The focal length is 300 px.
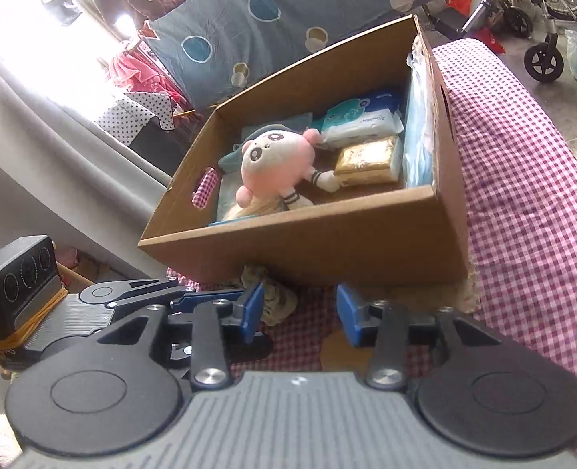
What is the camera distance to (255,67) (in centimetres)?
169.5

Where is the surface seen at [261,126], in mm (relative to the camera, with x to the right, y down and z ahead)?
(-48, -188, 495)

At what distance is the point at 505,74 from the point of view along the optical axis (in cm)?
31.1

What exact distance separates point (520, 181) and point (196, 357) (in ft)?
1.116

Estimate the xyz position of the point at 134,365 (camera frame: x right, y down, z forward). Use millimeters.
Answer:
(-39, 33, 63)

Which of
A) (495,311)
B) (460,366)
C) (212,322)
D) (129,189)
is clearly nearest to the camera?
(460,366)

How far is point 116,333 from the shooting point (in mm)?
82

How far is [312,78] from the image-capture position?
39.6cm

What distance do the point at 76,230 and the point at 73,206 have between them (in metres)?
0.110

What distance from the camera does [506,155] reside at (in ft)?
0.877

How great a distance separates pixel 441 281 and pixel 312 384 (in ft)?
0.801

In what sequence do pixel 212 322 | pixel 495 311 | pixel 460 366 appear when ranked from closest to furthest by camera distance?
pixel 460 366, pixel 212 322, pixel 495 311

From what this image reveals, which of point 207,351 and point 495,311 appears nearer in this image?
point 207,351

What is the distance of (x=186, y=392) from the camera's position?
60 millimetres

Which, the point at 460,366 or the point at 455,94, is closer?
the point at 460,366

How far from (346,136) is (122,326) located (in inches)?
13.75

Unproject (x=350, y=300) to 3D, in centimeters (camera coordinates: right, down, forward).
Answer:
(2.6, 2.7, 12.1)

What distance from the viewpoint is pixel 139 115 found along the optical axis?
1.485m

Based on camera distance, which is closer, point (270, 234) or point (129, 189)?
point (270, 234)

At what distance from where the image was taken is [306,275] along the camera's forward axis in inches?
11.94

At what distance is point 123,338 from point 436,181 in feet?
0.570

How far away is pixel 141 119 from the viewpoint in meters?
1.492
